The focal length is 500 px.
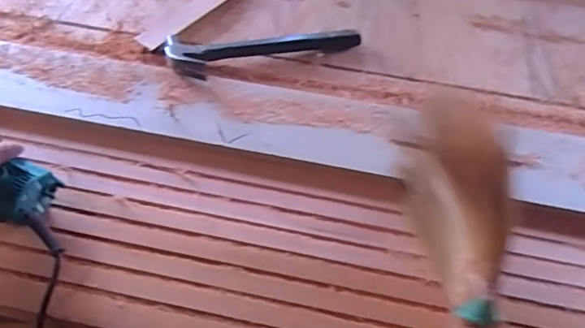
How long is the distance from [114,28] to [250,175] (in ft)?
1.313

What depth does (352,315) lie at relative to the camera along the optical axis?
586 mm

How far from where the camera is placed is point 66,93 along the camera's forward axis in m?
0.756

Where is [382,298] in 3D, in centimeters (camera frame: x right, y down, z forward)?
(10.7, 16.0, 59.9)

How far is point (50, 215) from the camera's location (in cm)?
64.5

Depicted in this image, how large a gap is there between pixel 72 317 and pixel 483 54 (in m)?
0.761

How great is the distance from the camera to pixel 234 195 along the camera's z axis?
2.234 ft

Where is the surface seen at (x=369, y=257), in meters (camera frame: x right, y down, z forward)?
(0.096, 0.117, 0.631)

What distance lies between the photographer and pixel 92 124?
2.398 ft

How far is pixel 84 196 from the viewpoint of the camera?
668 mm

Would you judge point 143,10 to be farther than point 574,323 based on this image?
Yes

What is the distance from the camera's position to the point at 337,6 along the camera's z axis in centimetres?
96.3

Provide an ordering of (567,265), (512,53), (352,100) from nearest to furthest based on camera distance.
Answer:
(567,265)
(352,100)
(512,53)

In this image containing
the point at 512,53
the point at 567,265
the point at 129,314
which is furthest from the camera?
the point at 512,53

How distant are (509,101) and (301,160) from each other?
1.209 ft

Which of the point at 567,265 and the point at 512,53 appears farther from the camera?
the point at 512,53

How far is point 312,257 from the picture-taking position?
2.063 ft

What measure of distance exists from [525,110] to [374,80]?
0.243m

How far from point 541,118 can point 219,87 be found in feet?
1.666

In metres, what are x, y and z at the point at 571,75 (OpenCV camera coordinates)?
(0.478, -0.152, 0.864)

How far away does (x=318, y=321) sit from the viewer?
57.9 cm

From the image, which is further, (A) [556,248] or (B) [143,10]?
(B) [143,10]

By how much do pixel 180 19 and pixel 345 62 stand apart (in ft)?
0.983
